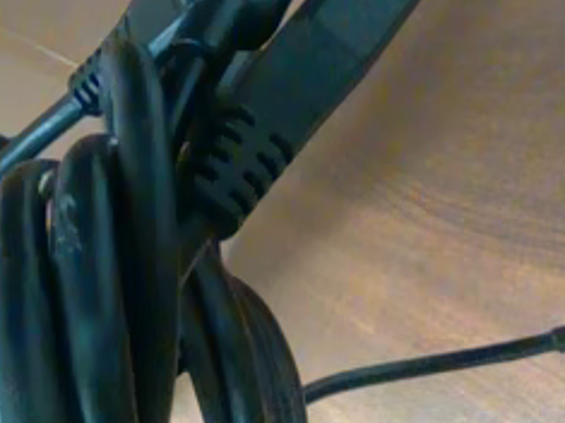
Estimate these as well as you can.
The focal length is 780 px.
I'd like the distance from the camera to the surface at x=323, y=404.
a: 692 millimetres b: 1476 millimetres c: 3147 millimetres d: 325 millimetres
a
The surface at x=318, y=342 is how far from the surface at x=525, y=335?
a: 431 millimetres b: 241 millimetres c: 135 millimetres d: 770 millimetres
b
Could you figure out which of the surface at x=558, y=3 and the surface at x=525, y=335 is farther away?
a: the surface at x=558, y=3 b: the surface at x=525, y=335
a
Say how far the surface at x=414, y=371 is from the surface at x=42, y=58.
a: 1118 millimetres b: 553 millimetres c: 273 millimetres
b
Report the depth value at the surface at x=42, y=58.
a: 188 millimetres b: 408 millimetres c: 885 millimetres d: 87 millimetres
c
please estimate depth for the surface at x=450, y=133
a: 706 millimetres b: 169 millimetres c: 346 millimetres
a
